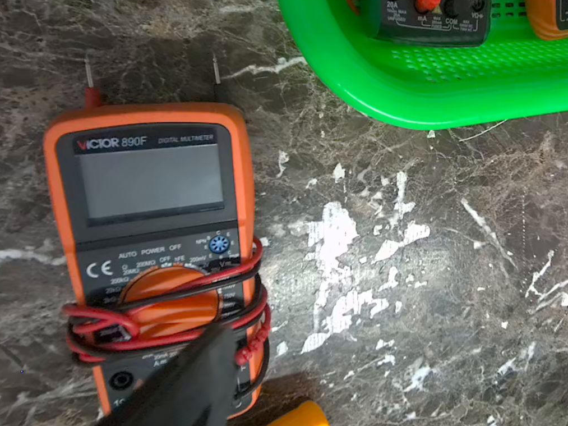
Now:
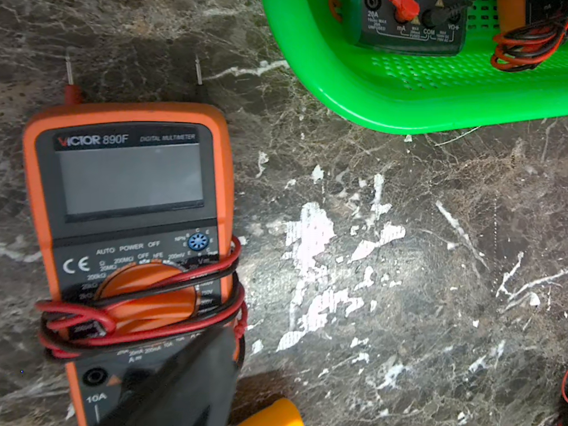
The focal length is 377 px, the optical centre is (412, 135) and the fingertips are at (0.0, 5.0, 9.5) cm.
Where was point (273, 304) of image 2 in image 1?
[297, 306]
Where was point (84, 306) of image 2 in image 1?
[108, 311]
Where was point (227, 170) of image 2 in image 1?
[246, 171]
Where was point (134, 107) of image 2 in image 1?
[151, 108]
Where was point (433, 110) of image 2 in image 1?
[457, 103]
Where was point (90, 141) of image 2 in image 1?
[109, 144]
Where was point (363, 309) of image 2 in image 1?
[388, 310]
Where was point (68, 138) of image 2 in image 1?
[87, 141]
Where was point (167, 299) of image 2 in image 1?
[190, 303]
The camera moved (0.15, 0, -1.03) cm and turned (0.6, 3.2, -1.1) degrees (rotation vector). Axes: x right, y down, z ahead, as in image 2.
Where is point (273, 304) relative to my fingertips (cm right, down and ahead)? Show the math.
Same point in image 1: (297, 306)
Lens distortion: small
Corrected for the turn = (297, 306) rotated by (-0.6, -3.2, 1.1) degrees = (270, 312)
Shift in y = 312 − 304 = 8 px, too small to triangulate
Depth ≈ 26.3 cm
Right of the camera ≈ -9.7 cm
Down from the camera ≈ 11.0 cm
Offset = (right, down, depth) − fingertips = (-9.7, 11.0, 26.3) − (0.0, 5.0, 9.5) = (-9.7, 6.0, 16.8) cm
Between the fingers? no
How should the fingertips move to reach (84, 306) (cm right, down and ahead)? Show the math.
Same point in image 1: (108, 311)
Lens distortion: small
Corrected for the turn = (108, 311) rotated by (-0.6, -3.2, 1.1) degrees = (66, 318)
Shift in x = 66 − 84 = -18 px
Pixels from centre = 66 − 412 = -346 px
Depth = (focal length × move right − pixels from centre × move ahead) ÷ shift = (377 × 0.15 − (-346) × (-1.03)) ÷ (-18) = (56.55 − 356.38) ÷ (-18) = -299.83 ÷ (-18) = 16.7 cm
Right of the camera ≈ -14.5 cm
Down from the camera ≈ 7.1 cm
Offset = (right, down, depth) − fingertips = (-14.5, 7.1, 16.7) − (0.0, 5.0, 9.5) = (-14.5, 2.1, 7.2) cm
Between the fingers? no
